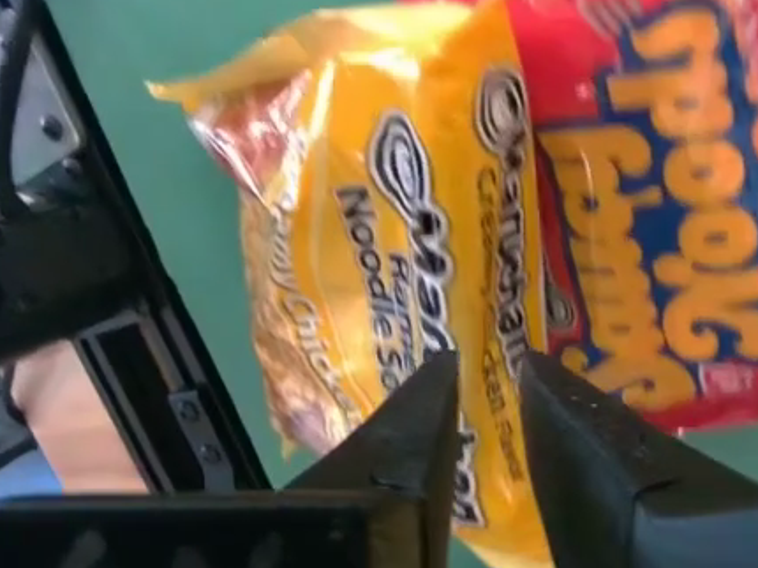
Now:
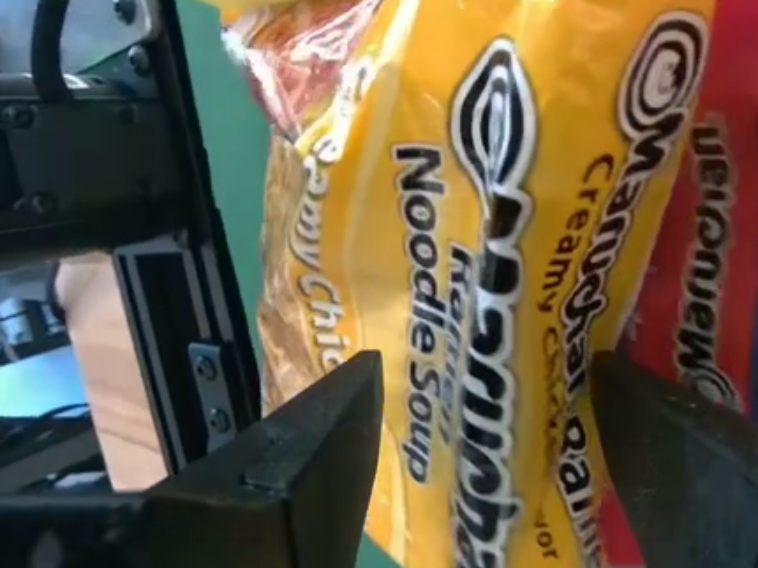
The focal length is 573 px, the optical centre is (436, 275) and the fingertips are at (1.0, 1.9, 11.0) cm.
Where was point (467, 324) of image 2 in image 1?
[412, 307]
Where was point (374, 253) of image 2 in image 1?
[335, 269]
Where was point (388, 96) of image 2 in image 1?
[322, 154]
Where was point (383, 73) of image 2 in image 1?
[315, 138]
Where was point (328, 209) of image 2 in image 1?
[294, 244]
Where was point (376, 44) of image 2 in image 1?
[307, 118]
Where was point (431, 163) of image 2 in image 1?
[362, 197]
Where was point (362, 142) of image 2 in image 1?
[310, 191]
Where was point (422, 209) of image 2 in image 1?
[363, 230]
